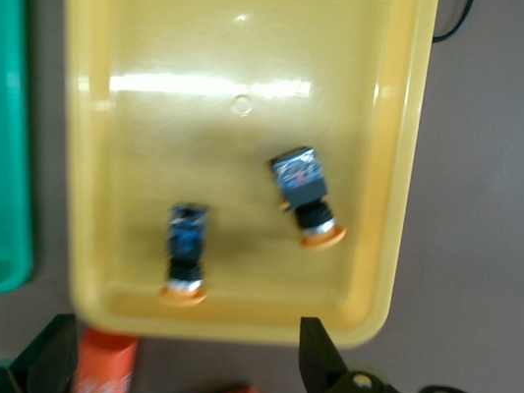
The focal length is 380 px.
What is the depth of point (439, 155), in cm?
31.5
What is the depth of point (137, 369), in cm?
36.6
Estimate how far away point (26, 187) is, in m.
0.313
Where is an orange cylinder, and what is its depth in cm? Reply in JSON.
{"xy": [106, 354], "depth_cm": 32.3}
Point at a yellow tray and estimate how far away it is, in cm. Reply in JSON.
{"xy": [215, 63], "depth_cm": 30.7}
